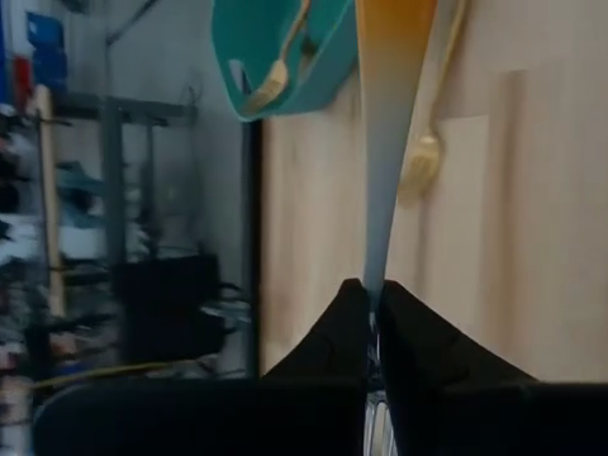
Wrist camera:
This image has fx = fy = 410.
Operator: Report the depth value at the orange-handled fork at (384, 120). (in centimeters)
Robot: 8 cm or so.
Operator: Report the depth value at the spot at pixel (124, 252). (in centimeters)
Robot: 258 cm or so.
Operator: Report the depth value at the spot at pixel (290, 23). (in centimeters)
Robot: 43 cm or so.
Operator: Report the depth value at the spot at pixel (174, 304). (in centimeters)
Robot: 236 cm or so.
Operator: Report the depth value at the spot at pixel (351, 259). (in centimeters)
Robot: 39 cm or so.
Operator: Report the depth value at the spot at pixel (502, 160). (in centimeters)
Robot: 26 cm or so.
